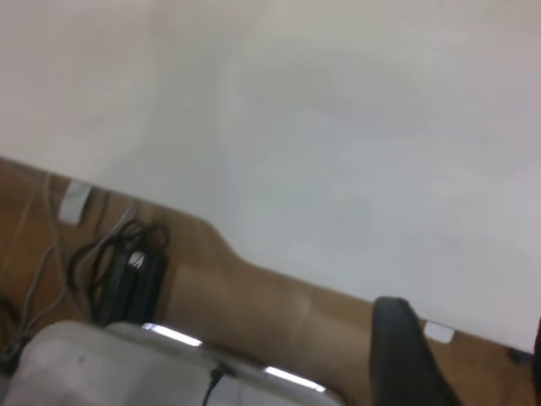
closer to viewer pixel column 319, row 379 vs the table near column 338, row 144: the table near column 338, row 144
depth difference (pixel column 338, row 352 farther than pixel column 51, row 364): 62 cm
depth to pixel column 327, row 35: 46 cm
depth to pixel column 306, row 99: 45 cm
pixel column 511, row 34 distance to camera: 43 cm
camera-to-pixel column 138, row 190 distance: 47 cm
